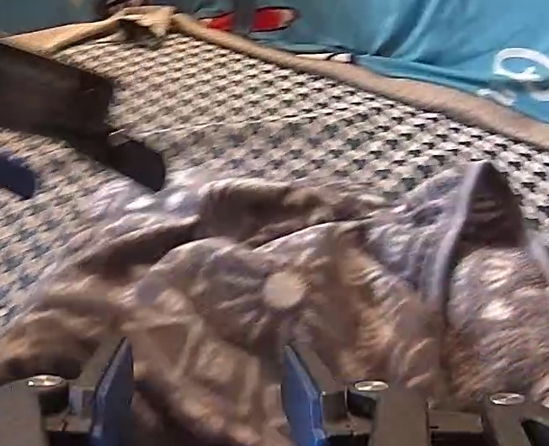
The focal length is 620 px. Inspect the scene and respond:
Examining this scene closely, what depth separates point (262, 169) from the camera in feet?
1.677

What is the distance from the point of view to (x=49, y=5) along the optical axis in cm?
77.5

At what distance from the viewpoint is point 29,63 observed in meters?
0.199

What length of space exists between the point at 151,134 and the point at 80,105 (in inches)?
14.00

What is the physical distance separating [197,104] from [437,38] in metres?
0.254

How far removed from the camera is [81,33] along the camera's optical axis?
0.757m

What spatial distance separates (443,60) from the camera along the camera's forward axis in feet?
2.022

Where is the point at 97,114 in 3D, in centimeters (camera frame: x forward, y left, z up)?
(21.1, 6.1, 3.8)

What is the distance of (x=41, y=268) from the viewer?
40.2 cm

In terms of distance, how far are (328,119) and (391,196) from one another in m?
0.124

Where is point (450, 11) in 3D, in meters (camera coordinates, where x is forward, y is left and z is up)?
(0.599, -0.181, 0.211)

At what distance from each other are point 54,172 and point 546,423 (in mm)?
490

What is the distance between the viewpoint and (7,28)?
29.32 inches

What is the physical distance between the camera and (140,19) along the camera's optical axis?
750 millimetres

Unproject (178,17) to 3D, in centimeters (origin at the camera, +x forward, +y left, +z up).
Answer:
(81.7, 12.5, 27.7)

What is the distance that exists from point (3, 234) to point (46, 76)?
0.268 m

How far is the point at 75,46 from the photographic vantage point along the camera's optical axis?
74.4cm
